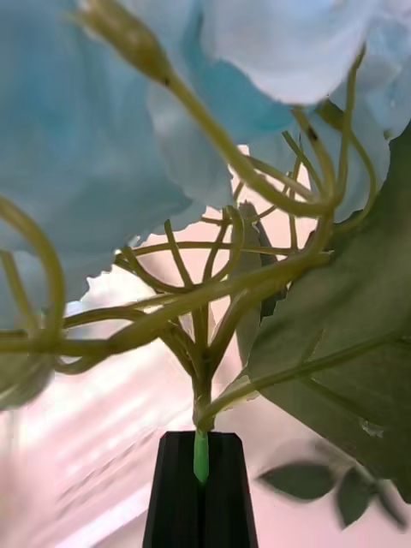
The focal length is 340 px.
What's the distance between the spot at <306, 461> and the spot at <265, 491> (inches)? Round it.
2 inches
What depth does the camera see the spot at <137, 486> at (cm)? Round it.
36 centimeters
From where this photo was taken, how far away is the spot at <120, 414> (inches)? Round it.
14 inches
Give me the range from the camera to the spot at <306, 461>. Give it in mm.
333 millimeters
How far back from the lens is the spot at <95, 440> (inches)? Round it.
14 inches
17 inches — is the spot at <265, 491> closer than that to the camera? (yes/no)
Yes
